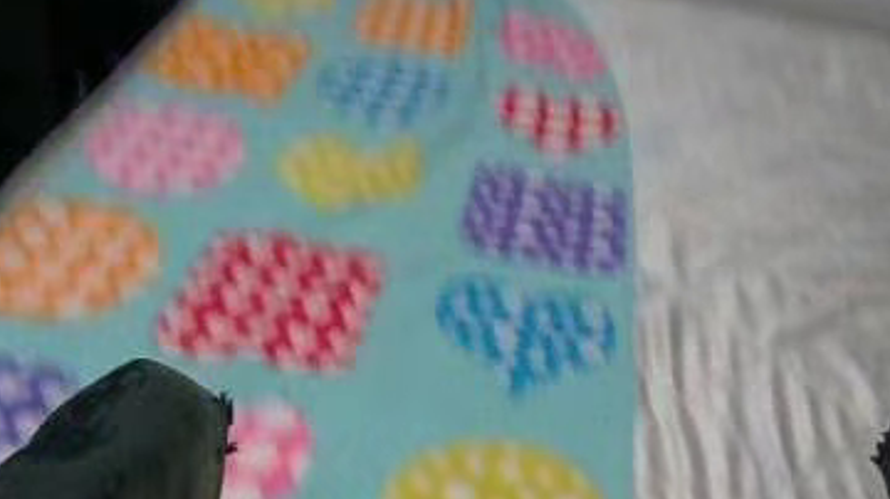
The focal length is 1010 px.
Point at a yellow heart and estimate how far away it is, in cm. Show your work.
Position in the image: (322, 169)
Endpoints: (283, 172), (419, 172)
Span in the image = 419 - 283 = 136 px
True span ≈ 11.1 cm
Distance from the camera = focal length * true span / span in the image = 1010 * 11.1 / 136 = 82.4 cm
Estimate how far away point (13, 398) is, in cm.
58.9
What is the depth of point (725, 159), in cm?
93.6
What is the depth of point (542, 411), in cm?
63.9
